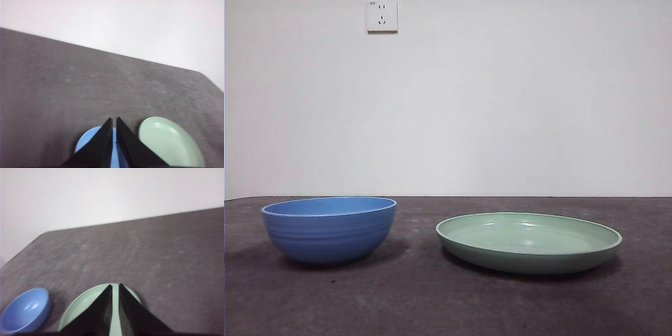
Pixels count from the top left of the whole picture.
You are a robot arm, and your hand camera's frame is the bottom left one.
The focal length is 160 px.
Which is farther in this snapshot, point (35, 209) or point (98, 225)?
point (35, 209)

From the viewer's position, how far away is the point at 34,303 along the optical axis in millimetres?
482

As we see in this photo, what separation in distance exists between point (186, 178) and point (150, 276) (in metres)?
0.409

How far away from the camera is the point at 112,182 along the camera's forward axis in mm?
692

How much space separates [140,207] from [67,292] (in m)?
0.481

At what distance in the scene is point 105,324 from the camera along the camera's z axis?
0.294 feet

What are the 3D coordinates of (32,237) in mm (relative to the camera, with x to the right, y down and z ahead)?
(-582, -97, 1125)

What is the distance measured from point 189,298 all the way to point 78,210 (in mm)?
691

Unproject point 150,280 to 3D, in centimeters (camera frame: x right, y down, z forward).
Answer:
(9.9, 8.1, 43.7)

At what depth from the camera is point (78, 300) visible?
0.430 metres

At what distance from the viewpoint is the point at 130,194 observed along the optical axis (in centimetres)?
70.2

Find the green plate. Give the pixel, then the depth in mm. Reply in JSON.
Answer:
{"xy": [82, 306], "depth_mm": 423}

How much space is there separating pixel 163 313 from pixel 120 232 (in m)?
0.441

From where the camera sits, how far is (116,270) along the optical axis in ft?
1.685

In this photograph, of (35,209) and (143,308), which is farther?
(35,209)

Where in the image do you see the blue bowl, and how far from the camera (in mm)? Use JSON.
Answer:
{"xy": [26, 310], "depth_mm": 473}

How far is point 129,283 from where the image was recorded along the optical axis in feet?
1.481

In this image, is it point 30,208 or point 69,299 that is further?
point 30,208

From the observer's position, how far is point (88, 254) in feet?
2.134
